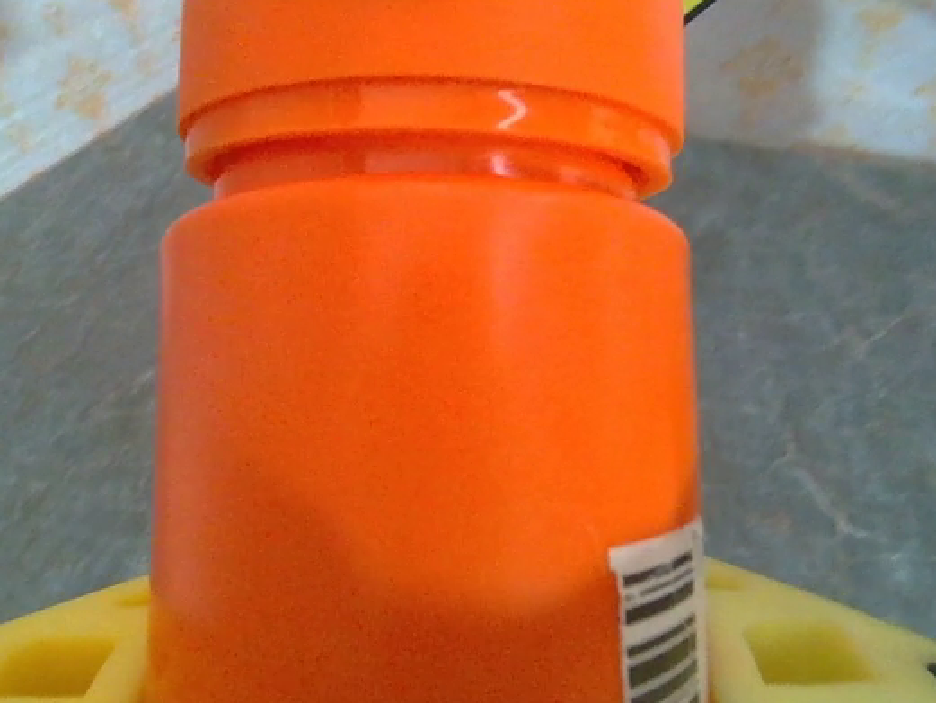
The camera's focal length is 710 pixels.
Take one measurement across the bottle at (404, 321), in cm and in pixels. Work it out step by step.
Physical size: about 4.6 cm
Opposite edges: (162, 321), (692, 321)
Size in the image = 692 - 162 = 530 px
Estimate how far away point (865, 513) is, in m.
0.304
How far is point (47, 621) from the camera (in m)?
0.071
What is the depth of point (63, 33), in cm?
54.1
